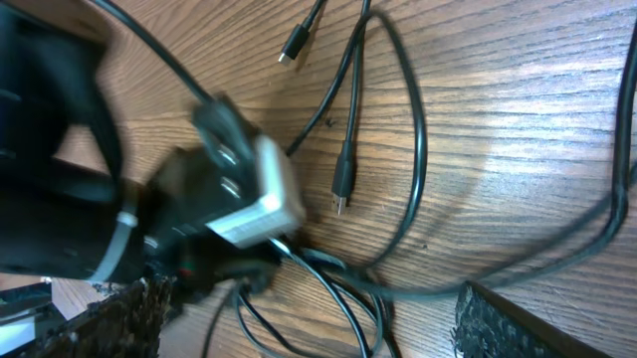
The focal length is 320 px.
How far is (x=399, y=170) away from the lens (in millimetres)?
197

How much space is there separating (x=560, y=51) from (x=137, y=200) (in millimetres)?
219

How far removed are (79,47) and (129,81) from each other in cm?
40.1

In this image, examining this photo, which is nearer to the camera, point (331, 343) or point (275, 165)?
point (275, 165)

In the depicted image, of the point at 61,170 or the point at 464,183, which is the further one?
the point at 464,183

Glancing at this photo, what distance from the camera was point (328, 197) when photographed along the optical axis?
0.763 ft

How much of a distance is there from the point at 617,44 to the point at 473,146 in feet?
0.223

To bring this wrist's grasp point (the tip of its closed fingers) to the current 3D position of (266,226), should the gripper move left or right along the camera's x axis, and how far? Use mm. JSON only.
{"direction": "left", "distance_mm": 24}

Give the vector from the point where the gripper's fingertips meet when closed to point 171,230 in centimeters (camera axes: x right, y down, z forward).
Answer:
(-7.4, -0.7, 7.1)

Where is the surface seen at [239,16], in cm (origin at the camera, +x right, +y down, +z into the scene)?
(-6.9, -14.4, 28.8)

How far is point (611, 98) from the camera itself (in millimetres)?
135

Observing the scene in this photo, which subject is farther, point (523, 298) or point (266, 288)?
point (266, 288)

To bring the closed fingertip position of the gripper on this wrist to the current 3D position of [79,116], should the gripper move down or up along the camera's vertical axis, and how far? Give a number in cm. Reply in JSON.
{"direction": "up", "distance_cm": 5.6}

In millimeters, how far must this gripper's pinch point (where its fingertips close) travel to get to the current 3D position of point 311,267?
145

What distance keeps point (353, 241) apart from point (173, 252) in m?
0.113

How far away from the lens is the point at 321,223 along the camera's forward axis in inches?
9.35

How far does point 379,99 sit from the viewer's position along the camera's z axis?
8.01 inches

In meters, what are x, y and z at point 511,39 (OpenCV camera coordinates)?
(0.095, -0.067, 0.157)

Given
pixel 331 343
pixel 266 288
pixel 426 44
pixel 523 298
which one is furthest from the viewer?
pixel 266 288

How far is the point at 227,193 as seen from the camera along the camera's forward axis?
15.2cm

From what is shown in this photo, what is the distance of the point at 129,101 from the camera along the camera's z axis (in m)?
0.451

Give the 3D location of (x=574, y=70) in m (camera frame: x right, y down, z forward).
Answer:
(0.115, -0.048, 0.142)

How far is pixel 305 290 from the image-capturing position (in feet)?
0.825

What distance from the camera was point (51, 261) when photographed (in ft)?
0.473

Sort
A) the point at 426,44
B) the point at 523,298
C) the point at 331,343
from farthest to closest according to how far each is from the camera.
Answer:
1. the point at 331,343
2. the point at 426,44
3. the point at 523,298

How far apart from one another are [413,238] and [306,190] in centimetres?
8.9

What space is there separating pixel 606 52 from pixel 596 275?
0.096 meters
